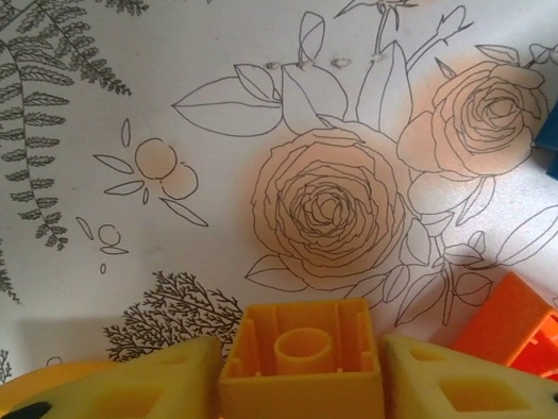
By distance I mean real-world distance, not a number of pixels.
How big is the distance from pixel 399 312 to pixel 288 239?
0.113 feet

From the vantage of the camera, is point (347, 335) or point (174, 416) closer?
point (174, 416)

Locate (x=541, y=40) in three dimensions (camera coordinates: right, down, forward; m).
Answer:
(0.057, -0.037, 0.087)

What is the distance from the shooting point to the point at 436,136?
94mm

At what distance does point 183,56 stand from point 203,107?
1.2 cm

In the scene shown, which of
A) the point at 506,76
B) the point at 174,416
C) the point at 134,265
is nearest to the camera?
the point at 174,416

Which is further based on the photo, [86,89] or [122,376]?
[86,89]

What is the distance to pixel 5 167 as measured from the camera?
0.11 meters

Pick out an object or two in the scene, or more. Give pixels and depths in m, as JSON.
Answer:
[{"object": "yellow brick", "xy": [304, 399], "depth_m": 0.077}]

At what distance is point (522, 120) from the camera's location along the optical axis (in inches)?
3.59

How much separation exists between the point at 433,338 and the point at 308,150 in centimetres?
5.9

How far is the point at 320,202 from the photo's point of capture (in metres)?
0.10

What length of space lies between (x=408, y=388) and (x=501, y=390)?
0.049 feet

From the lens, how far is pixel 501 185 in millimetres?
95

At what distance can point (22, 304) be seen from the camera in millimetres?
118

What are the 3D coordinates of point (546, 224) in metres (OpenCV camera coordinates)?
(0.064, 0.004, 0.096)

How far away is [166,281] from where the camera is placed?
11.1 cm

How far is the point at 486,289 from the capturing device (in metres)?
0.10
